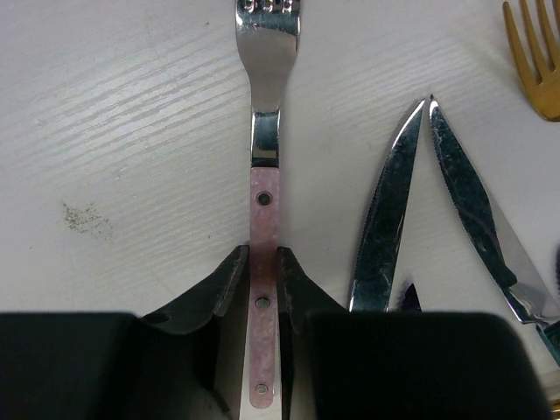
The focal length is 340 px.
From where the picture was taken, the point at x=465, y=157 is about 13.5 centimetres away.
The point at x=237, y=157 appears at a camera distance of 13.7 centimetres.
Measured from the camera, the point at x=368, y=33 is 12.5 centimetres away.
The point at x=246, y=25 has a depth from the camera of 12.4 centimetres.
The camera's distance to the point at x=254, y=18 comes out to 12.3 centimetres.
Between the point at x=318, y=248 and the point at x=368, y=33, the distance is 8.6 centimetres.
The picture puts the point at x=318, y=248 at a depth of 14.7 centimetres.
